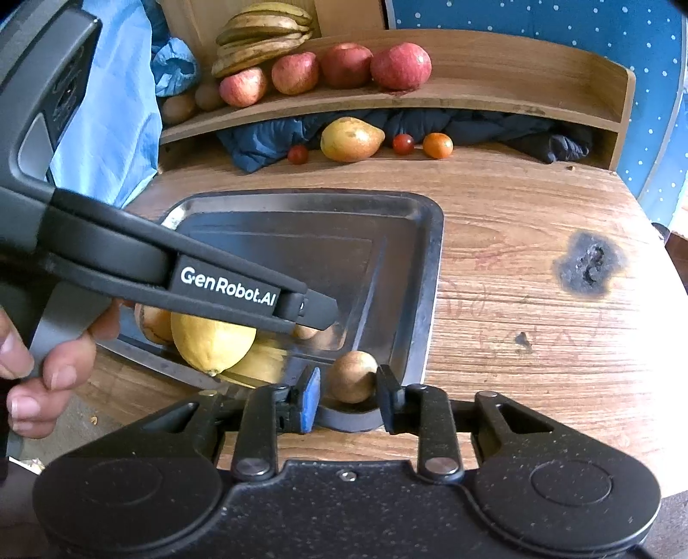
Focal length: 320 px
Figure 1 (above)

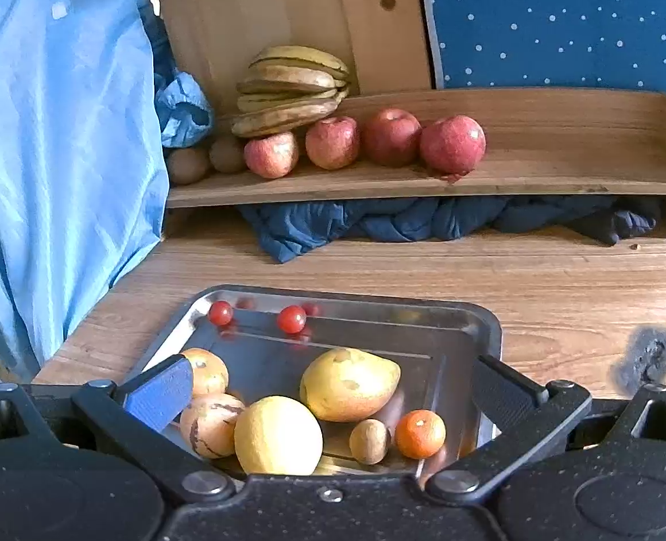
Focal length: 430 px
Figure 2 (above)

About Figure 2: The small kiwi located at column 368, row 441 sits 25.9 cm from the camera.
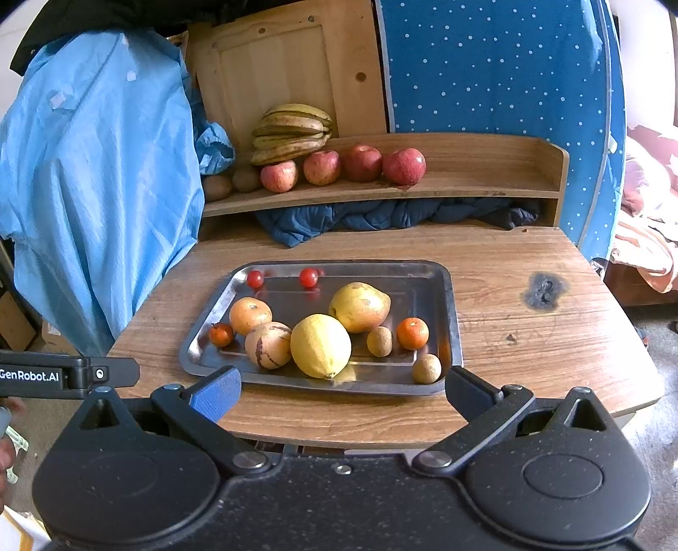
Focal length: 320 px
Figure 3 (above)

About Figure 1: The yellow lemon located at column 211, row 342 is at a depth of 17.1 cm.
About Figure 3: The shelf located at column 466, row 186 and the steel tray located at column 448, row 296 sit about 22.0 cm from each other.
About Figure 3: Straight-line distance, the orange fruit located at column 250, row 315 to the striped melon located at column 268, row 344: 5.5 cm.
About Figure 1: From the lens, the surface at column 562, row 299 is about 19.1 cm away.
